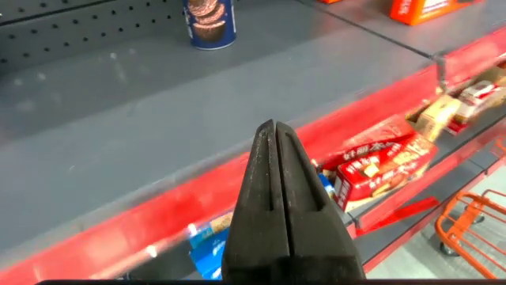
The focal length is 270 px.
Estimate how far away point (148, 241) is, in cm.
19.8
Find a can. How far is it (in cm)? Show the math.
Pixel: (208, 13)
Edges: (187, 24), (234, 24)
Size in the image = 234 - 187 = 47 px
True size ~ 5.9 cm
Distance = focal length * true size / size in the image = 270 * 5.9 / 47 = 33.9 cm
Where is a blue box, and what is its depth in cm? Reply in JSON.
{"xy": [206, 256], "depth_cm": 44.6}
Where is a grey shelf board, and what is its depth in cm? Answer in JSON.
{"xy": [127, 115], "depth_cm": 26.7}
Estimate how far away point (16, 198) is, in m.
0.205
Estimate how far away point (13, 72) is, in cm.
34.4
